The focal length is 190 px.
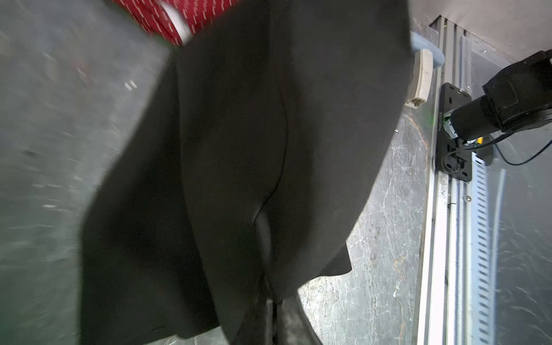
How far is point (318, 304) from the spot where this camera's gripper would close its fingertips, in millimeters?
204

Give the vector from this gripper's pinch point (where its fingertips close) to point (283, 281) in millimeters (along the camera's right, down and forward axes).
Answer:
(3, -6, -16)

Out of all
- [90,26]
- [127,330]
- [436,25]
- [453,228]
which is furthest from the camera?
[436,25]

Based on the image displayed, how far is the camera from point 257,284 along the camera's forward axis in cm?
8.1

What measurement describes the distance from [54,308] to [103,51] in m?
0.30

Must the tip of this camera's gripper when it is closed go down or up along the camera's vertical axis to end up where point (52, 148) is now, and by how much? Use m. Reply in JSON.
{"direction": "up", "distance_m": 0.069}

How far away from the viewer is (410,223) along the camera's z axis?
1.037 ft

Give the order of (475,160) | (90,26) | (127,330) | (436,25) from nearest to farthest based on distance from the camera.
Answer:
(127,330) → (90,26) → (475,160) → (436,25)

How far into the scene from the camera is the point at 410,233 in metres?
0.31

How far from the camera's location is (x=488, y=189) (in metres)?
0.38

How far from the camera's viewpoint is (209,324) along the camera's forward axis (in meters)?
0.21

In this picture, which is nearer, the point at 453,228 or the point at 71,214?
the point at 71,214

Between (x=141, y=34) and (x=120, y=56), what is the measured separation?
4.6 cm

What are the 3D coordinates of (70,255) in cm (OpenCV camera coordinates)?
(-22.3, 9.2, 20.9)

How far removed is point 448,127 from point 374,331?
14.24 inches

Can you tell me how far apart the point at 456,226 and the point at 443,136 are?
0.16 meters

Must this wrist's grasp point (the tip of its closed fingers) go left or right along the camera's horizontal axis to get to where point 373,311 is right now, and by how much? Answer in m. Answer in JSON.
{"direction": "right", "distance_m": 0.135}

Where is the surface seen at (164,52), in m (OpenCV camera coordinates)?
(-0.171, -0.164, 0.299)

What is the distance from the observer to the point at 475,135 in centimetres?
34.9

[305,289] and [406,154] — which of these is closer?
[305,289]

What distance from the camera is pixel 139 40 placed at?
0.969 ft

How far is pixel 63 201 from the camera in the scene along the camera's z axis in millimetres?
221

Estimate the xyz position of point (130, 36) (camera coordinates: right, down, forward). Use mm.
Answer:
(-221, -183, 294)

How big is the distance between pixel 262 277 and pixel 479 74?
68.5 cm

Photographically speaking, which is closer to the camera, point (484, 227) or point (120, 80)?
point (120, 80)

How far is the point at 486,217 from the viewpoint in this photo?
0.35 m

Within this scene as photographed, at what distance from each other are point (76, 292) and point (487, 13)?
92.1 cm
